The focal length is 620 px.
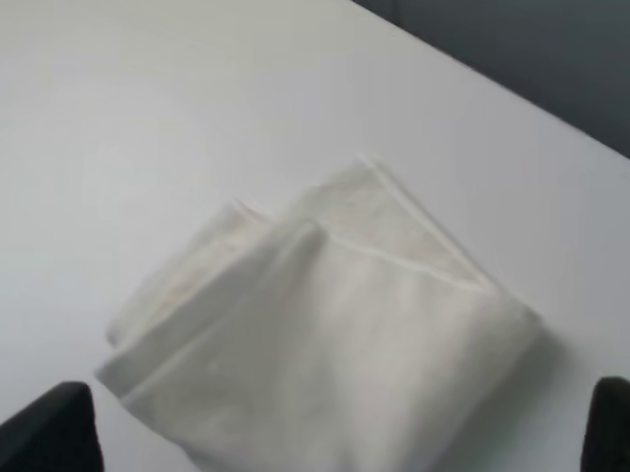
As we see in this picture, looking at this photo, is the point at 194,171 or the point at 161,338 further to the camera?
the point at 194,171

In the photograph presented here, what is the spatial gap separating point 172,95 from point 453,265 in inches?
10.37

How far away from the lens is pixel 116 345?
0.416 metres

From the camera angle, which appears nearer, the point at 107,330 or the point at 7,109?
the point at 107,330

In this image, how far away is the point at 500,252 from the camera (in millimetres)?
386

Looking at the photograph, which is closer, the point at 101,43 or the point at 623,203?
the point at 623,203

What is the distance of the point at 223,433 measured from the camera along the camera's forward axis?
34.4 cm

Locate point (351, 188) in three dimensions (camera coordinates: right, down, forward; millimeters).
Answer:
(24, -32, 414)

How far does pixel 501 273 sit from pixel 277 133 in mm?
188

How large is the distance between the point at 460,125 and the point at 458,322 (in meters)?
0.155

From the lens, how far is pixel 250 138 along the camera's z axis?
0.462 m

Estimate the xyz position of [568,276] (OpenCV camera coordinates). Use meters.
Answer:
(0.150, 0.024, 0.372)

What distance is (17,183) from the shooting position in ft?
1.621

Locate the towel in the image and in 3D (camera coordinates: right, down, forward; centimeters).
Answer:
(330, 350), at (0.9, 6.4, 35.0)

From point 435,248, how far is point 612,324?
0.107m

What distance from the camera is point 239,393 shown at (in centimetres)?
35.2

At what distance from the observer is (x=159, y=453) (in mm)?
385

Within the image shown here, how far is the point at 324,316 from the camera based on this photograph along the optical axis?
360 millimetres
